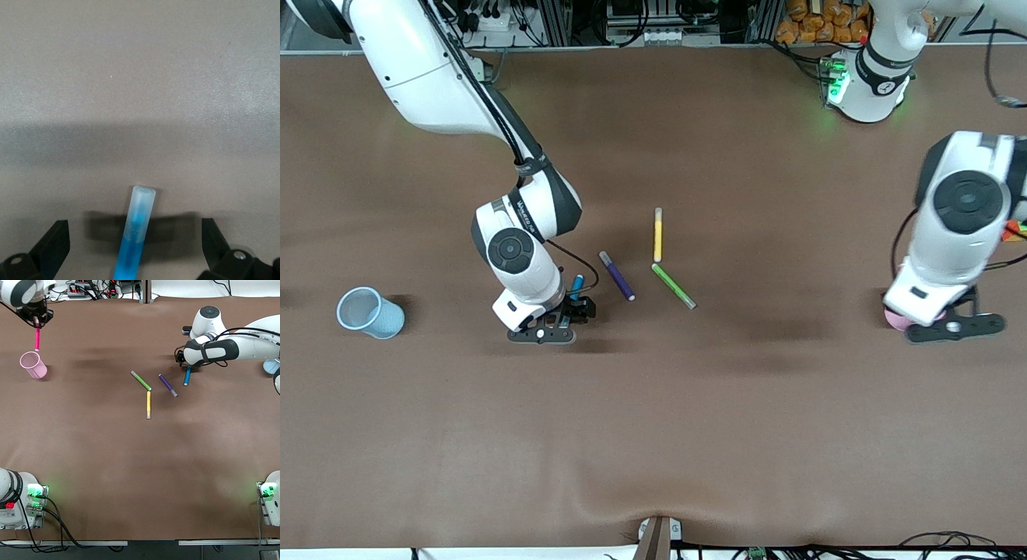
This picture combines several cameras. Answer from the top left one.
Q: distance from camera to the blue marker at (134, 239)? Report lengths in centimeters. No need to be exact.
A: 15 centimeters
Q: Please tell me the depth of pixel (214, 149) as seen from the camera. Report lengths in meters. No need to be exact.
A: 0.15 meters
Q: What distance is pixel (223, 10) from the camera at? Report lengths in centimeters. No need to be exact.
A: 14 centimeters
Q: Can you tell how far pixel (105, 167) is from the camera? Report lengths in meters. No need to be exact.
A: 0.16 meters
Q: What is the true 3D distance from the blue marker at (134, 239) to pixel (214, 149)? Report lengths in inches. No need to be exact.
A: 3 inches
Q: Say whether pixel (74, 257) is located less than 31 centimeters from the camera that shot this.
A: yes
